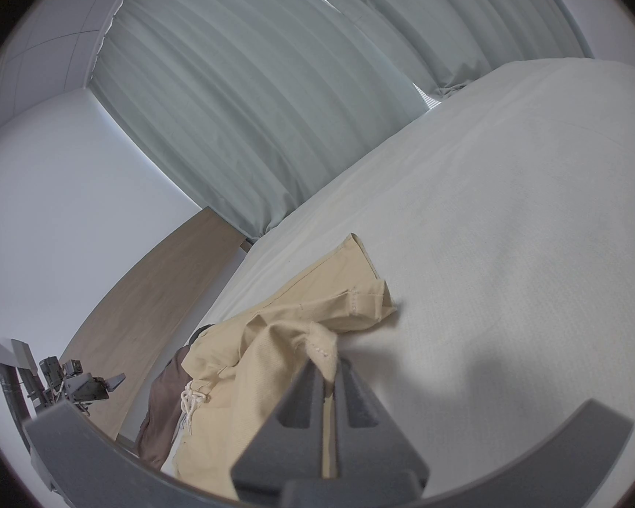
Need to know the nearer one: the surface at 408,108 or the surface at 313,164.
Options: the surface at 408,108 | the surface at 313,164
the surface at 408,108
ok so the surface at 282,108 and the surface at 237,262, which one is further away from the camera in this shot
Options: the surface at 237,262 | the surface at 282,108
the surface at 237,262
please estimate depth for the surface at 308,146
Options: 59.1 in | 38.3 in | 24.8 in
38.3 in
